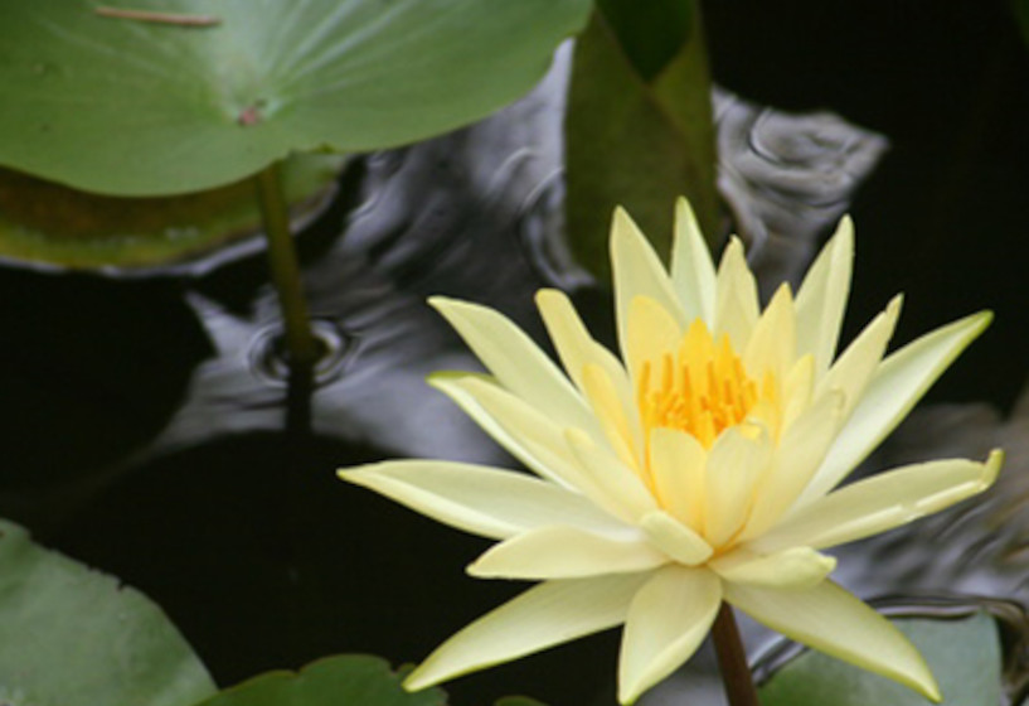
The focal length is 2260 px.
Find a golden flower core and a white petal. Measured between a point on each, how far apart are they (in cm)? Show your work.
Golden flower core: pixel (698, 387), depth ≈ 40.1 cm
White petal: pixel (480, 498), depth ≈ 40.3 cm
Gap in the image plane ≈ 4.4 cm
Depth gap = 40.3 - 40.1 = 0.2 cm
Straight-line distance = sqrt(gap in the image plane^2 + depth gap^2) = sqrt(4.4^2 + 0.2^2) = 4.4 cm
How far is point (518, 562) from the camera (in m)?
0.381
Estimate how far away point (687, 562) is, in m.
0.387
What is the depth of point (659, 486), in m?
0.389
